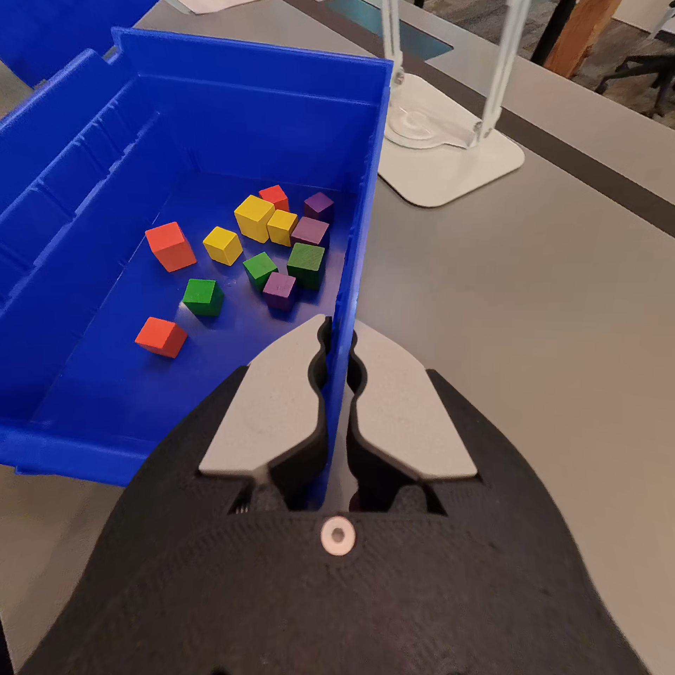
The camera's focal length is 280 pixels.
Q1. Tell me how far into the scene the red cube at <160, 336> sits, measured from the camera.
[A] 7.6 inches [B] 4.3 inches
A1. [A] 7.6 inches

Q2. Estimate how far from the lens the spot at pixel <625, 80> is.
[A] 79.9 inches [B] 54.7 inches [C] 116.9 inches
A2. [A] 79.9 inches

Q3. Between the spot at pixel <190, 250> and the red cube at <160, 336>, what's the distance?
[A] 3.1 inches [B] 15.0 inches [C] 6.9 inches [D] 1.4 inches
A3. [A] 3.1 inches

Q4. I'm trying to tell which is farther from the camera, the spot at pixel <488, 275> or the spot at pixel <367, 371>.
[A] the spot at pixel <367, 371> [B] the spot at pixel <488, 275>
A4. [B] the spot at pixel <488, 275>

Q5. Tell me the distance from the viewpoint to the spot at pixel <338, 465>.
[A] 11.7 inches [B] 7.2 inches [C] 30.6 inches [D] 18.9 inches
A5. [B] 7.2 inches

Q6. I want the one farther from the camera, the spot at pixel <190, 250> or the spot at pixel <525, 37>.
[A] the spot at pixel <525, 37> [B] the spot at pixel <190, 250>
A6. [A] the spot at pixel <525, 37>

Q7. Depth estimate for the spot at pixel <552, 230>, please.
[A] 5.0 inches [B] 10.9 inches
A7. [B] 10.9 inches

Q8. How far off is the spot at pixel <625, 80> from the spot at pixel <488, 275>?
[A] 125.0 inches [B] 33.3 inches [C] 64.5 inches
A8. [A] 125.0 inches

